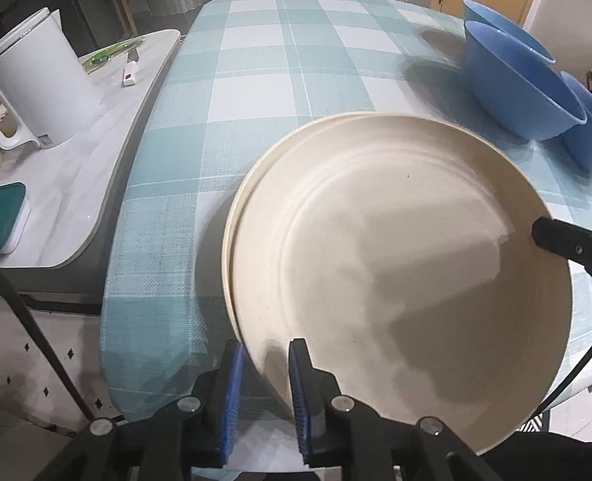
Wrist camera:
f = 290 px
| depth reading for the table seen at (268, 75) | 26 cm |
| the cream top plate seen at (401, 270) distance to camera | 15 cm |
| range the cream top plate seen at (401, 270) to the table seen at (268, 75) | 23 cm |
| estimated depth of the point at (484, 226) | 16 cm |
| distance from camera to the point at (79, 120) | 35 cm |
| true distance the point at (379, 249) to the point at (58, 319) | 79 cm |
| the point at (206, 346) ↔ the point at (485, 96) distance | 34 cm |
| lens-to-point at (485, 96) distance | 23 cm |
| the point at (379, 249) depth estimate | 16 cm |
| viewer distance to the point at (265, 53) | 28 cm |
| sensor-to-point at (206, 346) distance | 15 cm |
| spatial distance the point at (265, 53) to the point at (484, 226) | 28 cm |
